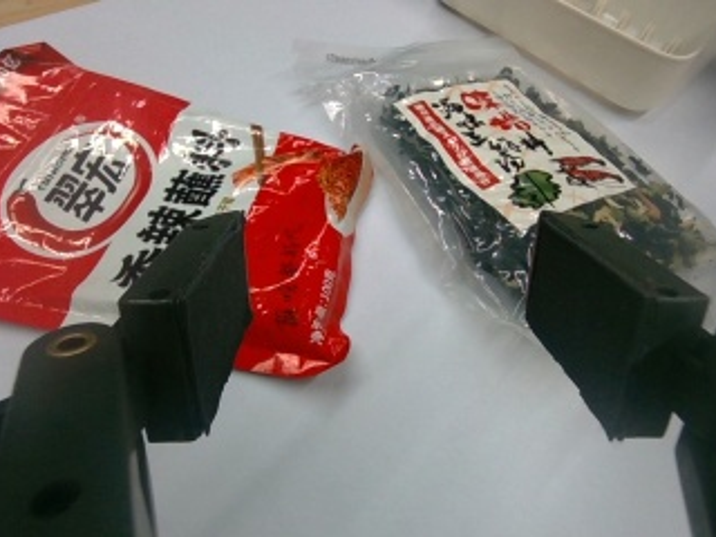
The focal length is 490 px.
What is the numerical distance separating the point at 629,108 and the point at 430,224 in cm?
22.1

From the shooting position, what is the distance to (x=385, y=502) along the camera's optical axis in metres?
0.19

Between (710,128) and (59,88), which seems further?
(710,128)

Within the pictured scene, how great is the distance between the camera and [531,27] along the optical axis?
0.38 m

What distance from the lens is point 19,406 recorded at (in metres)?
0.06

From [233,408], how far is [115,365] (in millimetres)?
139

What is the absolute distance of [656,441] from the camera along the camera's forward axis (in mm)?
217

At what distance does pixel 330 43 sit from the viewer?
14.50 inches

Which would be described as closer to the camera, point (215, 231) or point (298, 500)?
point (215, 231)

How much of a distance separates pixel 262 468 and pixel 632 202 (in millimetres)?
241

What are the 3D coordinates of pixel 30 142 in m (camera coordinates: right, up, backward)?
(-0.169, 0.065, -0.249)

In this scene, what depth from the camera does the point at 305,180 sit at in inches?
10.20

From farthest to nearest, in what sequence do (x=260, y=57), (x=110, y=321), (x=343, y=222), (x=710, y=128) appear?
(x=710, y=128)
(x=260, y=57)
(x=343, y=222)
(x=110, y=321)

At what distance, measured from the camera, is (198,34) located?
352mm

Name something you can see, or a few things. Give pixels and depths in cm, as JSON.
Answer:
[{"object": "red packet", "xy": [110, 211], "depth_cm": 24.1}]

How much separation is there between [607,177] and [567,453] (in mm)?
162

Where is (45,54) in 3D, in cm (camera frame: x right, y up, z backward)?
(-17.5, 11.9, -27.0)

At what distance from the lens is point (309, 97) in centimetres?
32.3
